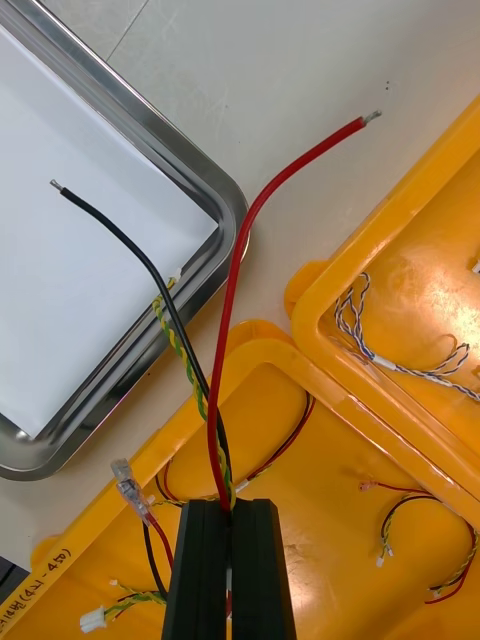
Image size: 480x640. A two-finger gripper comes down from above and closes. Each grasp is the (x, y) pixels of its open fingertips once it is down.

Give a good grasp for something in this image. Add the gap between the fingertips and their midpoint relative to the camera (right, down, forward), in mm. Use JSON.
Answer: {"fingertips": [[294, 108], [340, 191]], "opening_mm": 47, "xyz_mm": [44, -86, 200]}

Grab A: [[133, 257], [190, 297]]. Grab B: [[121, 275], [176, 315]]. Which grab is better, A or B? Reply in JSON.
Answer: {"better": "A", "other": "slips"}

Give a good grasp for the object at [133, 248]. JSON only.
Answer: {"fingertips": [[148, 307], [170, 243]]}

